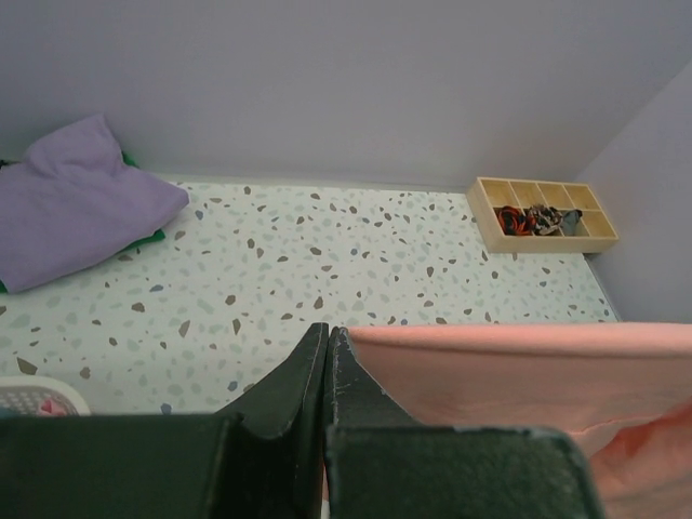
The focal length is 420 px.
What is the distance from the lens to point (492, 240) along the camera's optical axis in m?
0.847

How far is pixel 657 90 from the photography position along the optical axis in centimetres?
81.5

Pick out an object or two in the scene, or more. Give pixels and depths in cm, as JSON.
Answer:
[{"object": "pink cloth", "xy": [519, 378], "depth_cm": 17.9}]

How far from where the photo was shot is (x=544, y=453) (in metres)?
0.032

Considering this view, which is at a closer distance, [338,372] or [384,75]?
[338,372]

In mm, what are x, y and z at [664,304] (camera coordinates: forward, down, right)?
(819, 81, 612)

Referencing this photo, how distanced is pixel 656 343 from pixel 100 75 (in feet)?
2.340

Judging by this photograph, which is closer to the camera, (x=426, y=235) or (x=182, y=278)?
(x=182, y=278)

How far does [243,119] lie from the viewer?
700 millimetres

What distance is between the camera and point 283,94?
67.5 centimetres

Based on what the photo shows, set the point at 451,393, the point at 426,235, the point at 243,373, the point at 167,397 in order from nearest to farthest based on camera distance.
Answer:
the point at 451,393, the point at 167,397, the point at 243,373, the point at 426,235

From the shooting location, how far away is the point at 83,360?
55.4cm

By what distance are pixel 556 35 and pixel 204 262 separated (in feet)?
2.215

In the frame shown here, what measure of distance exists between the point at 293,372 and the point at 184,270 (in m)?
0.617

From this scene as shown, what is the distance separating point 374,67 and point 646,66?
0.512 metres

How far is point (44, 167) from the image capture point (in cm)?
61.5

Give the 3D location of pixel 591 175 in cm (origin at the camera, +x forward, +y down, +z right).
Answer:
(97.4, -20.3, 55.7)

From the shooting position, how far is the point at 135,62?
58.9 centimetres
